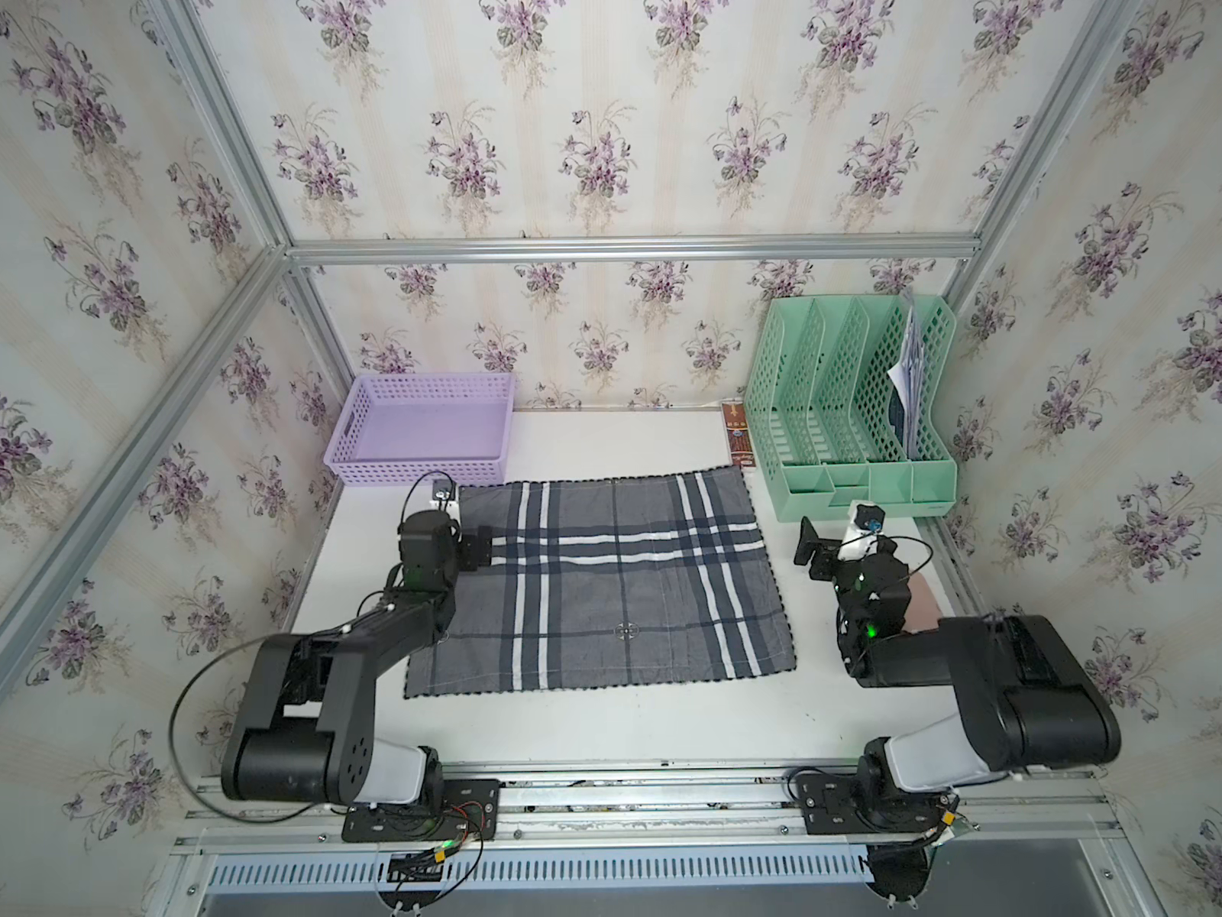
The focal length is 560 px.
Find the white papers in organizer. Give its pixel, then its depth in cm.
(904, 378), 93.6 cm
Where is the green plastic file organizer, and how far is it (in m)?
(851, 403), 1.090 m
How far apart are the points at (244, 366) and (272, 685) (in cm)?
63.1
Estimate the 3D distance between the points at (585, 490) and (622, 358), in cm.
29.6
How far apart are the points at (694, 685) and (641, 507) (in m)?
0.33
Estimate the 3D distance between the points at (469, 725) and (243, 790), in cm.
56.7
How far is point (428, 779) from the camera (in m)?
0.66
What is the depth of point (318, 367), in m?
1.11
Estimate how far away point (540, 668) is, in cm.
87.3
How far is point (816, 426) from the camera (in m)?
1.21
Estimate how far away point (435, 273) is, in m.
1.02
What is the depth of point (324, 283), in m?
1.02
